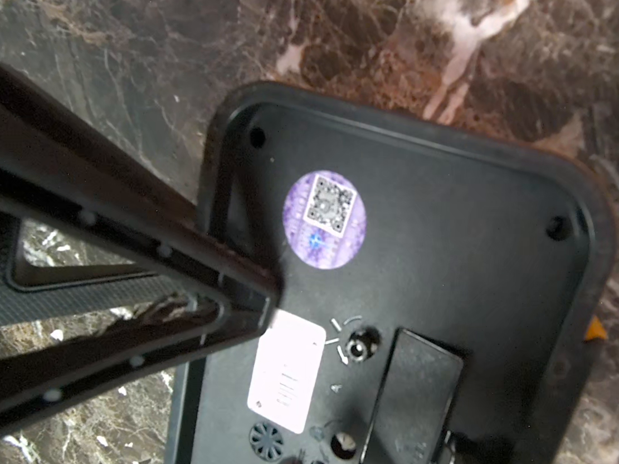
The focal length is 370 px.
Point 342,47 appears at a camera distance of 127 millimetres.
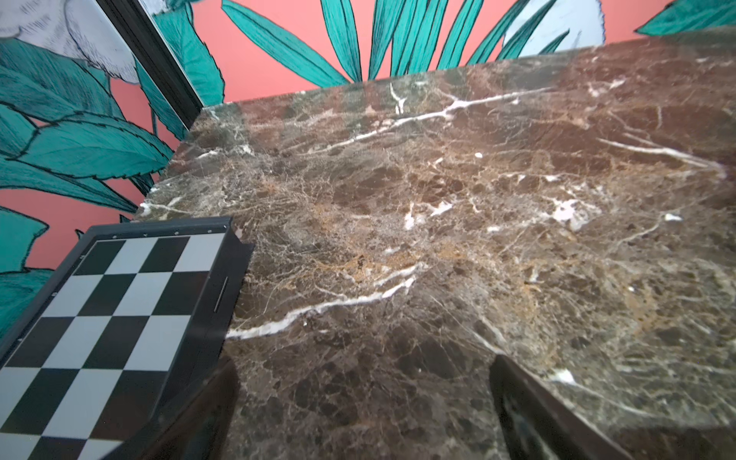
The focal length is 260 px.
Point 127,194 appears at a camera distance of 306 millimetres.
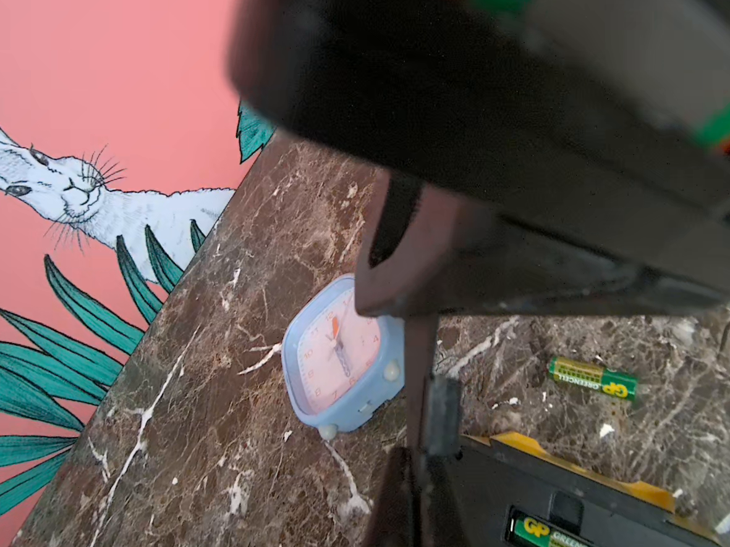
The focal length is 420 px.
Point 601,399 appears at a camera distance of 237 millimetres.
